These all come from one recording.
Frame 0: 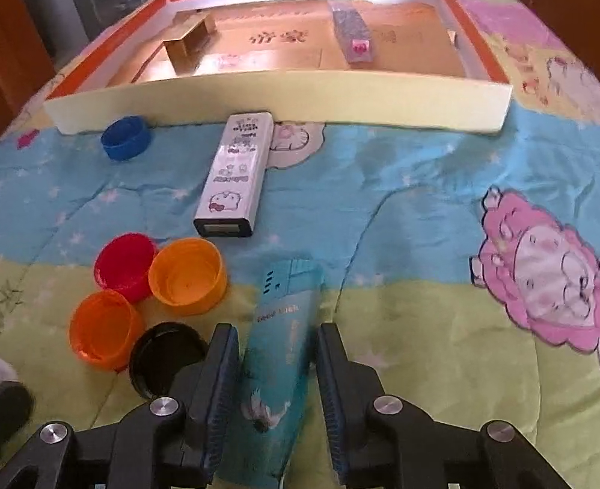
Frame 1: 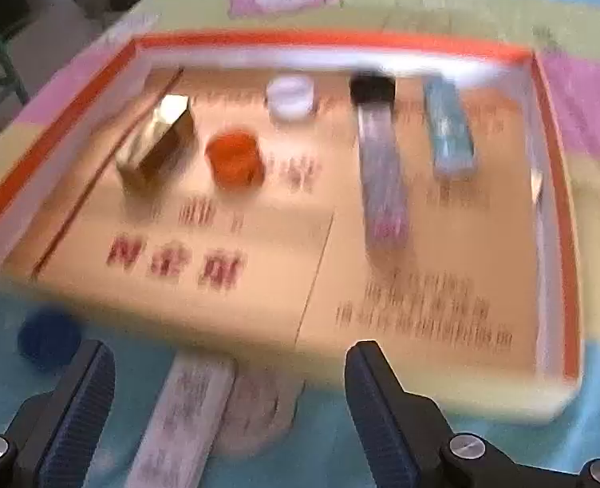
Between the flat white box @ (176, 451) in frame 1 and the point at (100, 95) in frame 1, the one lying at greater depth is the point at (100, 95) in frame 1.
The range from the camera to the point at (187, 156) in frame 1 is 28.7 centimeters.
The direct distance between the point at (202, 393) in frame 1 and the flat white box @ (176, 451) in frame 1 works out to 2.6 centimeters.
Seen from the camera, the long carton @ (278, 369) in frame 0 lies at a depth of 11.2 centimeters.
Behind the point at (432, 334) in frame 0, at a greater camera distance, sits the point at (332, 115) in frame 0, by 7.0 centimeters.
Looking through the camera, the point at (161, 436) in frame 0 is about 6.9 centimeters away.
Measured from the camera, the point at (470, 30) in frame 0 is 21.5 centimeters away.
